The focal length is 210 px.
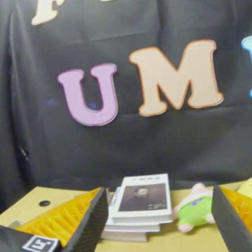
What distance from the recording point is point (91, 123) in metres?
1.02

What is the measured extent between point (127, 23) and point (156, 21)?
5.53 inches

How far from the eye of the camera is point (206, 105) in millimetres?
843

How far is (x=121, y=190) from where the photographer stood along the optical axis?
0.69 metres

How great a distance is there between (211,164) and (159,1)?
2.936 ft

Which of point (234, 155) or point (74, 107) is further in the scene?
point (74, 107)

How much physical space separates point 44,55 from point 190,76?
2.521ft

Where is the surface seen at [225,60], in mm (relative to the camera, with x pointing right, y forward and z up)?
(411, 780, 312)

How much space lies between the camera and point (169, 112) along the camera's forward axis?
0.90 metres

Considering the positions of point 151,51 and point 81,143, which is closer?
point 151,51

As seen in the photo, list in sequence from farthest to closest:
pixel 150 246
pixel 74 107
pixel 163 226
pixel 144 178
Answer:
pixel 74 107 > pixel 144 178 > pixel 163 226 > pixel 150 246

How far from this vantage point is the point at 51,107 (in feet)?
3.47

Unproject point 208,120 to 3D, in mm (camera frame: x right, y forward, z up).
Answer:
(353, 857, 24)

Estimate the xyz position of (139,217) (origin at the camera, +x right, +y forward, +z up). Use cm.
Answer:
(2.8, 53.2, -29.0)

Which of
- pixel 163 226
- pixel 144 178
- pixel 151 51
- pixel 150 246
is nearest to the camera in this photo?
pixel 150 246

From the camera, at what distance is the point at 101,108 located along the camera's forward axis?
98.8 cm

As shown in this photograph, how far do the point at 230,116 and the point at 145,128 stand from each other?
0.38 meters

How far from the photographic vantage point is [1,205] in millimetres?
884

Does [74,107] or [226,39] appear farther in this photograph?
[74,107]

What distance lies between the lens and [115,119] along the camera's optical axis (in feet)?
3.21

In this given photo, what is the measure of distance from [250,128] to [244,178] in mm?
269

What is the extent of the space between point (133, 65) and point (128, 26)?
21.2cm

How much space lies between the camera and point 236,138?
2.725ft
